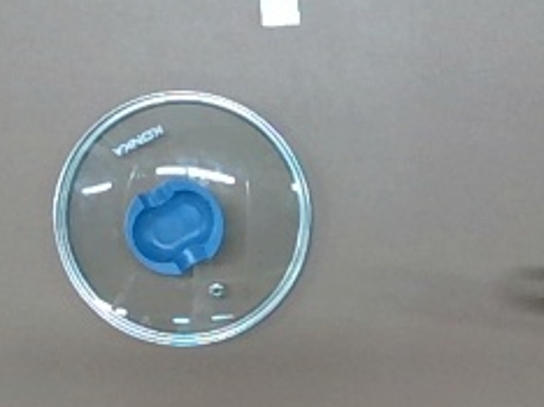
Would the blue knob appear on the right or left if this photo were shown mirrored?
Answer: right
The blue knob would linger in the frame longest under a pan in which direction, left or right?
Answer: left
